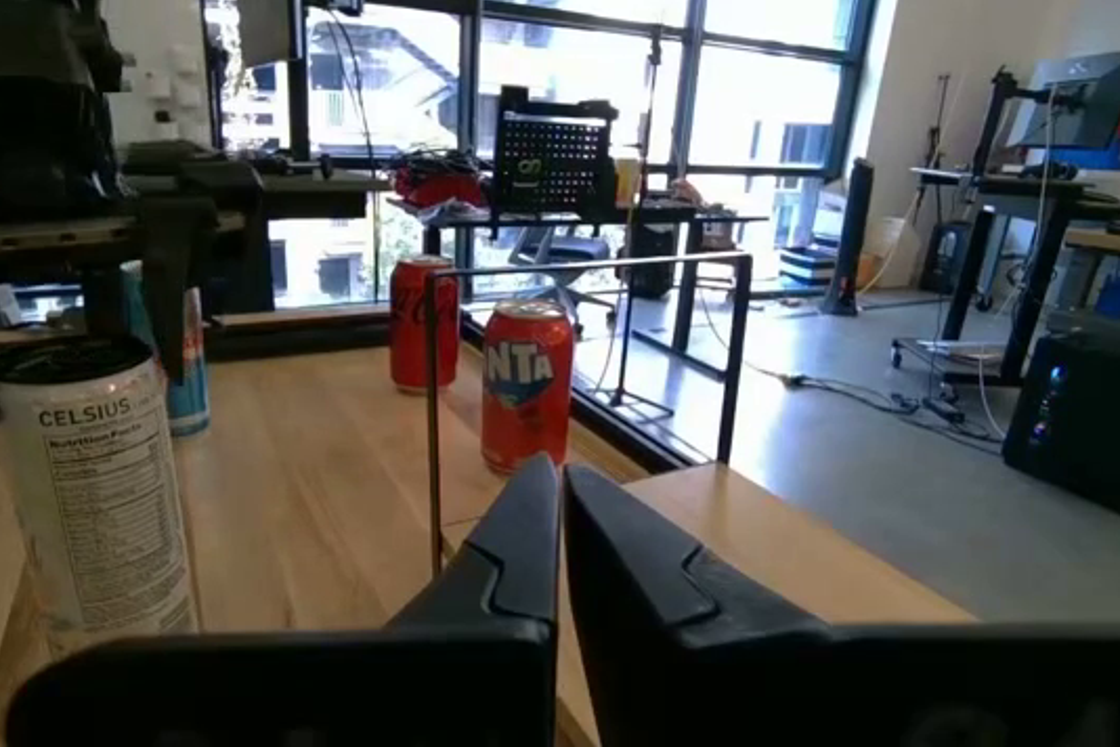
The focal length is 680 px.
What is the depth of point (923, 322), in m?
4.453
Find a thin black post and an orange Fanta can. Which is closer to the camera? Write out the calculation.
Thin black post: pixel (433, 422), depth ≈ 33.7 cm
Orange Fanta can: pixel (525, 387), depth ≈ 48.0 cm
Depths: 33.7 < 48.0
Closer to the camera: thin black post
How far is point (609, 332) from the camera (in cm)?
378.9
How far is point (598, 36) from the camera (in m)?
4.007
